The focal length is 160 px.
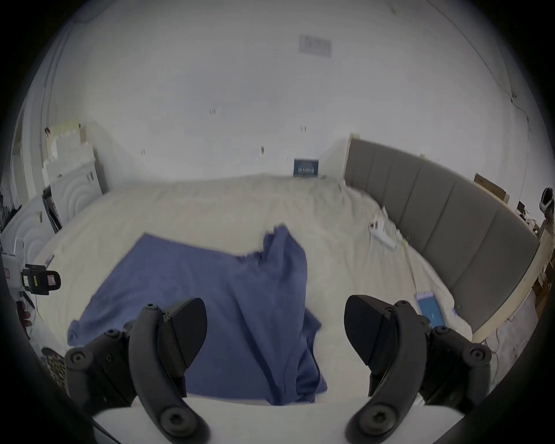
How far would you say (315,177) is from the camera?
3.571 feet

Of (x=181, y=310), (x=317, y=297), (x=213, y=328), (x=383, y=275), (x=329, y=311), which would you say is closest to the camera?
(x=181, y=310)

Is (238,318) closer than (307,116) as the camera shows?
Yes

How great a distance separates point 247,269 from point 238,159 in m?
0.896

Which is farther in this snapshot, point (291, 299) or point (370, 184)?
point (370, 184)

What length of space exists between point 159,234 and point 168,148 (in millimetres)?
843

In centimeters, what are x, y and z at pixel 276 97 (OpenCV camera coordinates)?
(-1.1, -80.4, 86.1)

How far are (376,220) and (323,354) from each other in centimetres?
46.9

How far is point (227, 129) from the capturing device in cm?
95.1

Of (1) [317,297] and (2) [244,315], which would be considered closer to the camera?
(2) [244,315]

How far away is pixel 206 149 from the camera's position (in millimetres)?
1006

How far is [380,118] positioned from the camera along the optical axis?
920 millimetres

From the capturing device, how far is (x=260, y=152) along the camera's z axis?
41.47 inches

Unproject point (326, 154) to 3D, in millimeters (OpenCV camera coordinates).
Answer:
(347, -489, 1081)

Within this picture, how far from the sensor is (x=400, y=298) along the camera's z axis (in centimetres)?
31.1

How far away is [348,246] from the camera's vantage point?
47.2 centimetres

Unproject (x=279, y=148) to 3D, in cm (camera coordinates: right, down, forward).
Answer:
(0.8, -50.4, 104.8)

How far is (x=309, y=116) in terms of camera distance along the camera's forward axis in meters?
0.936

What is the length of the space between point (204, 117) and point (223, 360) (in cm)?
123.0

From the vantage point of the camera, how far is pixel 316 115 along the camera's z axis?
0.933m

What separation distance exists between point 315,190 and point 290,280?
1.946 ft

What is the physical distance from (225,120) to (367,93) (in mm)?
1031

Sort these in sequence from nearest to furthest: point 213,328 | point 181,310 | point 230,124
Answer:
1. point 181,310
2. point 213,328
3. point 230,124
